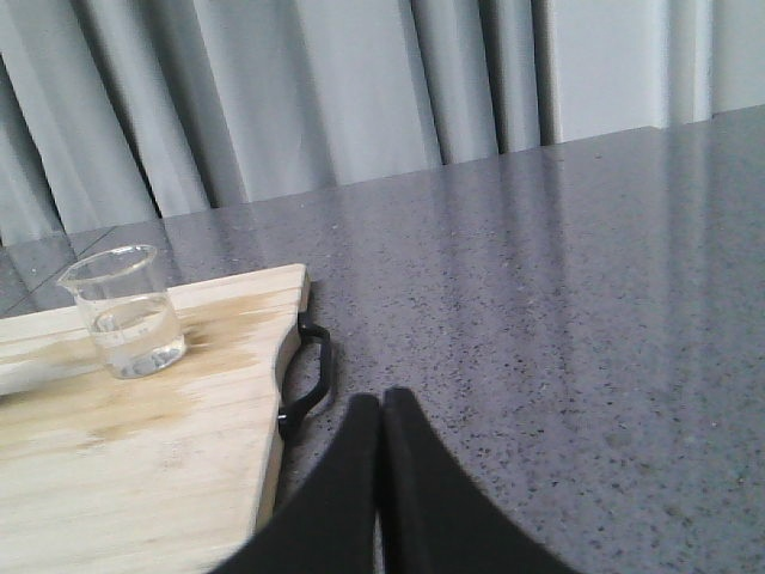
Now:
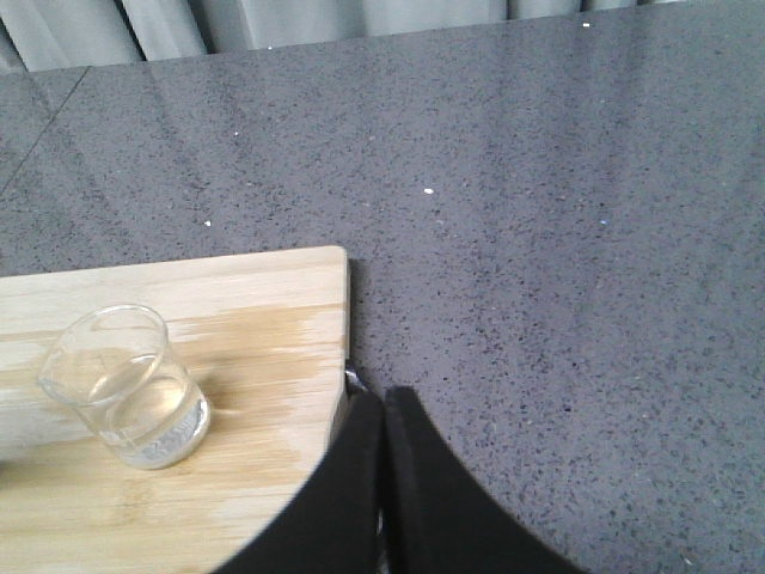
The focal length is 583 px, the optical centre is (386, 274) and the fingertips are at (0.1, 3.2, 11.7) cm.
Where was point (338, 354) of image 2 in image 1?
[293, 308]
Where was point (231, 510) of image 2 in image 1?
[194, 386]
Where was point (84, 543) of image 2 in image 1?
[72, 418]
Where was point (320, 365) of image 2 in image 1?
[278, 314]
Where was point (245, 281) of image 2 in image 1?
[225, 288]
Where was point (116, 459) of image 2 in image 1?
[108, 378]
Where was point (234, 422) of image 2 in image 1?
[205, 348]
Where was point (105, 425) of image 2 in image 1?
[104, 327]
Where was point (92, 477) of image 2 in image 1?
[88, 388]
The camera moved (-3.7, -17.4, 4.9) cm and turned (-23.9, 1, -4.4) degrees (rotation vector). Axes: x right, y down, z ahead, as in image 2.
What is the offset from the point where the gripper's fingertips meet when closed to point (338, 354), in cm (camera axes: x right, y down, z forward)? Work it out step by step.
Match in image 1: (293, 308)
Lens distortion: small
Without the rotation = (293, 308) rotated by (23.9, -1, 4.4) degrees = (283, 47)
Shift in y = 47 - 354 = -307 px
Pixels from centre = 47 - 274 = -227 px
Depth = (focal length * move down - pixels from centre * move ahead) / shift = (583 * (-17.4) - (-227) * 4.9) / (-307) = (-10144.2 - (-1112.3)) / (-307) = -9031.9 / (-307) = 29.4 cm
Right of the camera = (x - centre x) * depth / focal length = (338 - 386) * 29.4 / 583 = -2.4 cm
Down from the camera = (y - centre y) * depth / focal length = (354 - 274) * 29.4 / 583 = 4.0 cm
Offset = (right, down, depth) - fingertips = (-2.4, 4.0, 29.4) - (0.1, 3.2, 11.7) = (-2.5, 0.8, 17.7) cm
Between the fingers? no
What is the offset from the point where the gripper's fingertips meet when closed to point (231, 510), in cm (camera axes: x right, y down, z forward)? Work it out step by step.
Match in image 1: (194, 386)
Lens distortion: small
Without the rotation = (194, 386) rotated by (23.9, -1, 4.4) degrees = (181, 123)
Shift in y = 123 - 510 = -387 px
Pixels from centre = 123 - 274 = -151 px
Depth = (focal length * move down - pixels from centre * move ahead) / shift = (583 * (-17.4) - (-151) * 4.9) / (-387) = (-10144.2 - (-739.9)) / (-387) = -9404.3 / (-387) = 24.3 cm
Right of the camera = (x - centre x) * depth / focal length = (231 - 386) * 24.3 / 583 = -6.5 cm
Down from the camera = (y - centre y) * depth / focal length = (510 - 274) * 24.3 / 583 = 9.8 cm
Offset = (right, down, depth) - fingertips = (-6.5, 9.8, 24.3) - (0.1, 3.2, 11.7) = (-6.6, 6.6, 12.6) cm
Between the fingers? no
